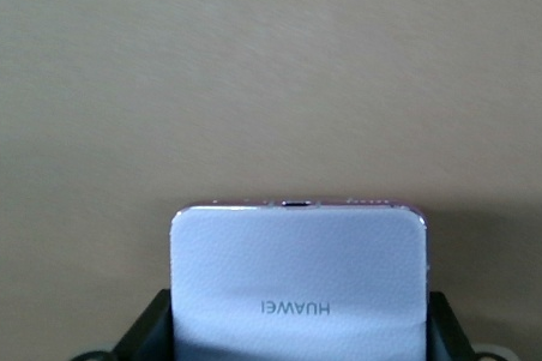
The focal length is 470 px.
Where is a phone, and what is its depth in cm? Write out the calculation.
Location: (301, 296)
Endpoints: (172, 307), (426, 307)
Size in pixels = 426 - 172 = 254 px
Physical size: about 7.1 cm
Depth = focal length * physical size / size in pixels = 470 * 7.1 / 254 = 13.1 cm
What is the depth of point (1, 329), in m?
0.171
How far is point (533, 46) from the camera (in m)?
0.157
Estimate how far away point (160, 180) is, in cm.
16.6
